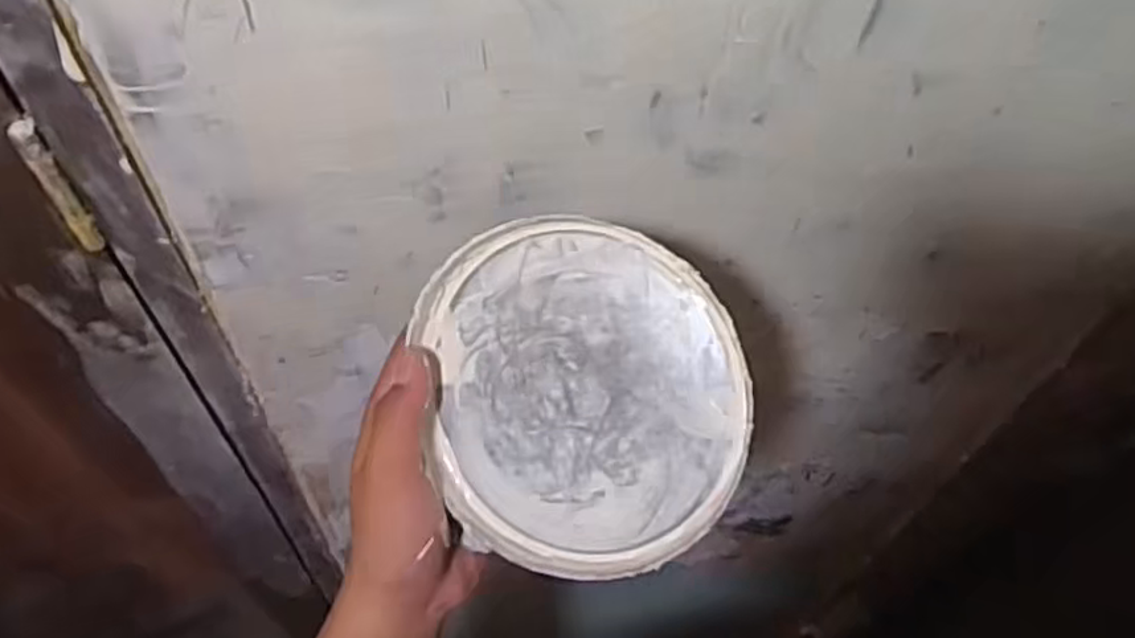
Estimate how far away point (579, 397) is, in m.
0.363
